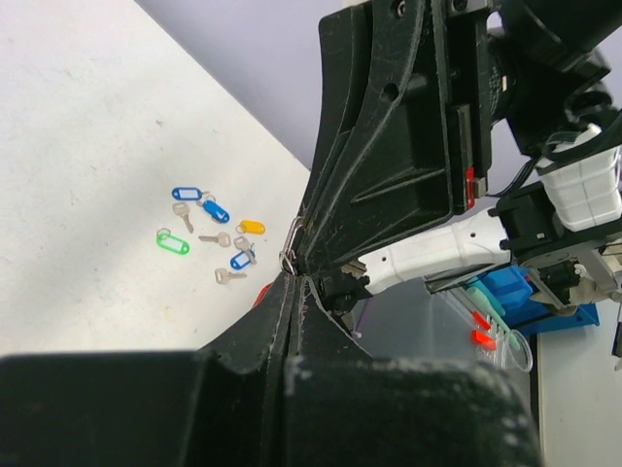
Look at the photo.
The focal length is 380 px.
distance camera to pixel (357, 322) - 0.713 meters
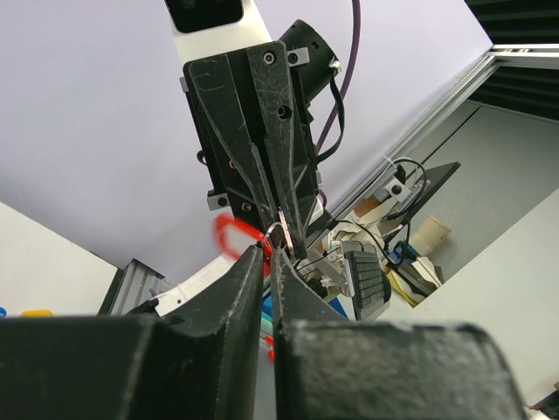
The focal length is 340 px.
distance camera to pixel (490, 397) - 0.030 meters
